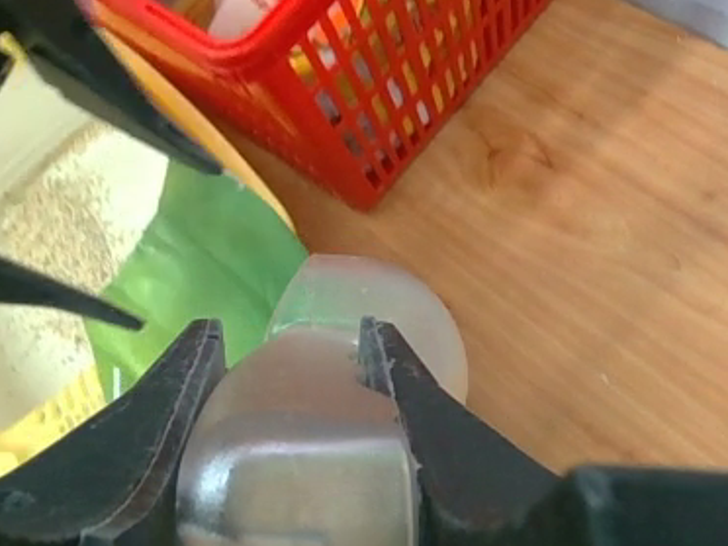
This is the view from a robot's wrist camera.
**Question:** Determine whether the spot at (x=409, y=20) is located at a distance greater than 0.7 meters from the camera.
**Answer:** no

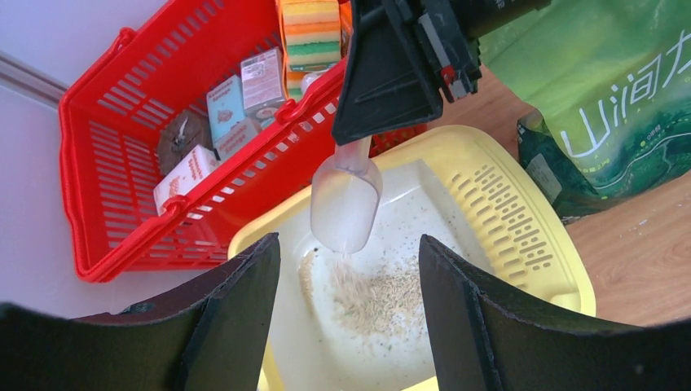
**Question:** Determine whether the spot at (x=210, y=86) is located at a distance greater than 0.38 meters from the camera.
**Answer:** yes

